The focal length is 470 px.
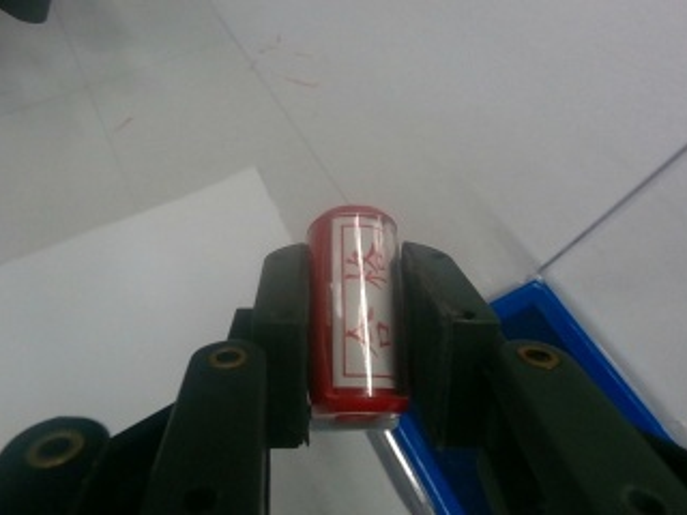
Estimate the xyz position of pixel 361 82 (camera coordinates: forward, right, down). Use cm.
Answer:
(26.7, 1.0, -10.0)

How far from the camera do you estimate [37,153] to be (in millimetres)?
233

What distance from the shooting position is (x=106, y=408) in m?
0.17

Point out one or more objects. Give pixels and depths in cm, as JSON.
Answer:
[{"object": "red stamp", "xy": [353, 312], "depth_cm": 8.8}]

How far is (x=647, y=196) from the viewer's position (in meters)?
0.23

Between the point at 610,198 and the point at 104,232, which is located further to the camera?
the point at 610,198

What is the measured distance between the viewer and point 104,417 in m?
0.17

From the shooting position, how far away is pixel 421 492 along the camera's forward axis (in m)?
0.15

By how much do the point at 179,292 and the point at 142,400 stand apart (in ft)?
0.15

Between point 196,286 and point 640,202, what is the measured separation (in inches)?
8.38

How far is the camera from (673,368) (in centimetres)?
19.2

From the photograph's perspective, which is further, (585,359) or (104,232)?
(104,232)

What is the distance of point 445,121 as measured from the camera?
25.5 centimetres

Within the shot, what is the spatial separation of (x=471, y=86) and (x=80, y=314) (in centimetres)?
23.4

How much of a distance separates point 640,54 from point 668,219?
4.85 inches

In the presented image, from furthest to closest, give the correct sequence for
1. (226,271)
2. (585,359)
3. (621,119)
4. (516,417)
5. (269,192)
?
1. (621,119)
2. (269,192)
3. (226,271)
4. (585,359)
5. (516,417)

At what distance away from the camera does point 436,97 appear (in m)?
0.26

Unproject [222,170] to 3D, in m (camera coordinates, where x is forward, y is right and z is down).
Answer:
(0.232, -0.061, -0.044)
